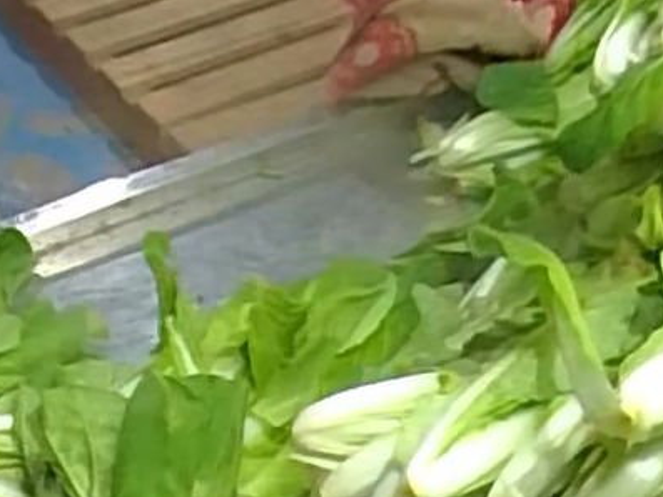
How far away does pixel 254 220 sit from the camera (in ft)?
2.296

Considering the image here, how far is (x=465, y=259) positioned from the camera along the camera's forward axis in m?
0.649

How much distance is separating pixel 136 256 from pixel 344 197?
143mm

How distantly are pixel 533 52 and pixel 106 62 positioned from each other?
142.3 cm

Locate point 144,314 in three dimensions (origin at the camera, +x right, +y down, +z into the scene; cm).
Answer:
(-10.7, 3.7, 63.4)

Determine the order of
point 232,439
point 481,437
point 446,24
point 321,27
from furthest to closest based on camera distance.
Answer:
point 321,27 > point 446,24 > point 232,439 > point 481,437

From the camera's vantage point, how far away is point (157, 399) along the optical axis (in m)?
0.461

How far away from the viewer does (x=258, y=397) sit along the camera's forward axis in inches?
20.55

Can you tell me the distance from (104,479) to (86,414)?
0.029 meters

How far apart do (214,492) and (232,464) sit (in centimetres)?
1.7

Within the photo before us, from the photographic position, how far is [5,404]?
0.530 m

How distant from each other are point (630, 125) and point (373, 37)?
319 millimetres

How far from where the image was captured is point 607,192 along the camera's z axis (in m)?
0.493

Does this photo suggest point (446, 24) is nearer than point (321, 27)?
Yes

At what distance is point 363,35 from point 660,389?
47.5 centimetres

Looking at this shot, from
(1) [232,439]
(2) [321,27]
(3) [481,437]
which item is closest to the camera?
(3) [481,437]

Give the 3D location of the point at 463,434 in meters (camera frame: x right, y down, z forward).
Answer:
(0.042, 0.060, 0.361)

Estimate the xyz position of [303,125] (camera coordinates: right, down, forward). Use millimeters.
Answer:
(-20, -79, 747)

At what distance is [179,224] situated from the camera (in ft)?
2.252

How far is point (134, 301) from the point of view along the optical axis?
25.19 inches

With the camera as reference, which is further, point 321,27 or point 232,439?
point 321,27

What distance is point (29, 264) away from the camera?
2.086ft
